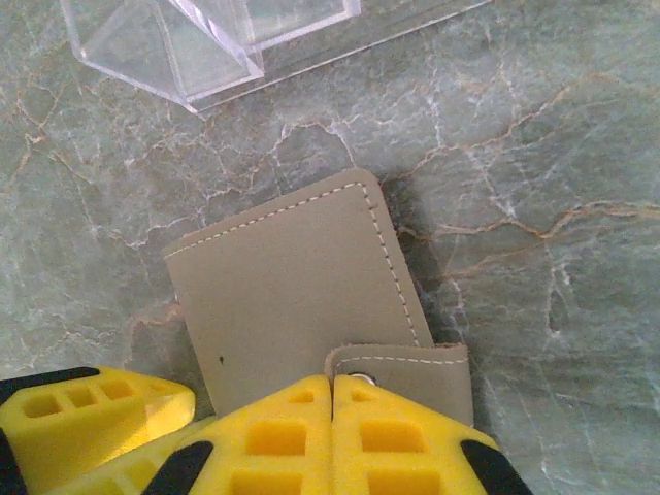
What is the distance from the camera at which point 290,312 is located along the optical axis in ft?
0.346

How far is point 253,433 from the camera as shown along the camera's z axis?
70mm

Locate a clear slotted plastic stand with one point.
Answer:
(206,41)

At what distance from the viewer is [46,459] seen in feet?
0.394

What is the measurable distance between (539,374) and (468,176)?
0.166 ft

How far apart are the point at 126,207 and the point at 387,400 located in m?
0.127

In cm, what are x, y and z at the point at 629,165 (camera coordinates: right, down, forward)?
(6.0, -1.6, 8.0)

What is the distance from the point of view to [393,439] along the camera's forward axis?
73 mm

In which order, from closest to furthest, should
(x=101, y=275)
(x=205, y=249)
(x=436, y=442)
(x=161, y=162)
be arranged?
(x=436, y=442), (x=205, y=249), (x=161, y=162), (x=101, y=275)

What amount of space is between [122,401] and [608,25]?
0.555 ft

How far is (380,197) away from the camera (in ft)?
0.297

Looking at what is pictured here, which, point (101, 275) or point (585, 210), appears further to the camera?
point (101, 275)

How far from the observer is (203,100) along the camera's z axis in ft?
0.412

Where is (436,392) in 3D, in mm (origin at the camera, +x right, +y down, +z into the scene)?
(22, 33, 88)

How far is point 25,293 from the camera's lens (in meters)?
0.206

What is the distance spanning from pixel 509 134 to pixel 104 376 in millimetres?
153

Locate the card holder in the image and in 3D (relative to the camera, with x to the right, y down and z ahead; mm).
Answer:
(289,289), at (-12, 12, 104)

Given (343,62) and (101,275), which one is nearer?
(343,62)

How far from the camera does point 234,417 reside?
0.236 ft
